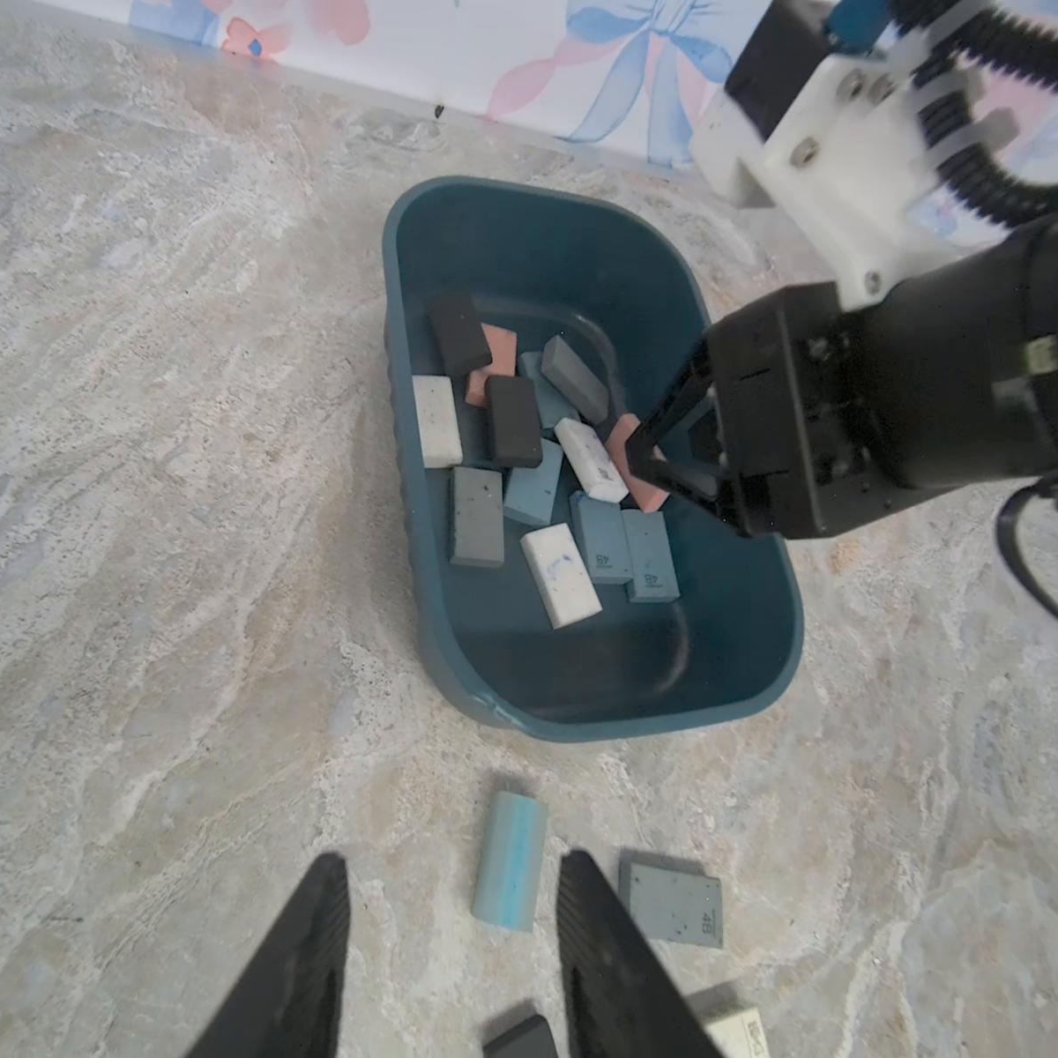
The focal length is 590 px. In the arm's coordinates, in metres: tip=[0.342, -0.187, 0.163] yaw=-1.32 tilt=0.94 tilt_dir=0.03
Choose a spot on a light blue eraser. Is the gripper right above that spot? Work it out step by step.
Light blue eraser: pixel (507, 883)
Going straight down, the gripper lands at: (343, 850)
Gap right in the picture ≈ 0.061 m
Gap up in the picture ≈ -0.012 m
Picture right, in the arm's axes = (cos(yaw), sin(yaw)) = (cos(-1.32), sin(-1.32)) = (0.248, -0.969)
Picture up, in the arm's axes = (-sin(yaw), cos(yaw)) = (0.969, 0.248)
Move = gap right × picture right + gap up × picture up = 0.061 × (0.248, -0.969) + (-0.012) × (0.969, 0.248) = (0.003, -0.062) m
New position = tip + move = (0.342, -0.187) + (0.003, -0.062) = (0.345, -0.249) m
Length of the move = √(0.003² + (-0.062)²) = 0.062 m
Lined up (within 0.02 m)? 0.062 ≥ 0.02, so no
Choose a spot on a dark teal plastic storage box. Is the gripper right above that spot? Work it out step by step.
Dark teal plastic storage box: pixel (566, 266)
Going straight down, the gripper lands at: (343, 850)
Gap right in the picture ≈ 0.096 m
Gap up in the picture ≈ 0.272 m
Picture right, in the arm's axes = (cos(yaw), sin(yaw)) = (cos(-1.32), sin(-1.32)) = (0.248, -0.969)
Picture up, in the arm's axes = (-sin(yaw), cos(yaw)) = (0.969, 0.248)
Move = gap right × picture right + gap up × picture up = 0.096 × (0.248, -0.969) + 0.272 × (0.969, 0.248) = (0.287, -0.026) m
New position = tip + move = (0.342, -0.187) + (0.287, -0.026) = (0.629, -0.213) m
Length of the move = √(0.287² + (-0.026)²) = 0.288 m
Lined up (within 0.02 m)? 0.288 ≥ 0.02, so no
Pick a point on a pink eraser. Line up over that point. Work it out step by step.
Pink eraser: pixel (501, 339)
Going straight down, the gripper lands at: (343, 850)
Gap right in the picture ≈ 0.063 m
Gap up in the picture ≈ 0.231 m
Picture right, in the arm's axes = (cos(yaw), sin(yaw)) = (cos(-1.32), sin(-1.32)) = (0.248, -0.969)
Picture up, in the arm's axes = (-sin(yaw), cos(yaw)) = (0.969, 0.248)
Move = gap right × picture right + gap up × picture up = 0.063 × (0.248, -0.969) + 0.231 × (0.969, 0.248) = (0.239, -0.004) m
New position = tip + move = (0.342, -0.187) + (0.239, -0.004) = (0.581, -0.191) m
Length of the move = √(0.239² + (-0.004)²) = 0.239 m
Lined up before moving (within 0.02 m)? 0.239 ≥ 0.02, so no
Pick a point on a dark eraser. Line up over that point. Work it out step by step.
Dark eraser: pixel (454, 317)
Going straight down, the gripper lands at: (343, 850)
Gap right in the picture ≈ 0.036 m
Gap up in the picture ≈ 0.233 m
Picture right, in the arm's axes = (cos(yaw), sin(yaw)) = (cos(-1.32), sin(-1.32)) = (0.248, -0.969)
Picture up, in the arm's axes = (-sin(yaw), cos(yaw)) = (0.969, 0.248)
Move = gap right × picture right + gap up × picture up = 0.036 × (0.248, -0.969) + 0.233 × (0.969, 0.248) = (0.235, 0.023) m
New position = tip + move = (0.342, -0.187) + (0.235, 0.023) = (0.577, -0.164) m
Length of the move = √(0.235² + 0.023²) = 0.236 m
Lined up before moving (within 0.02 m)? 0.236 ≥ 0.02, so no
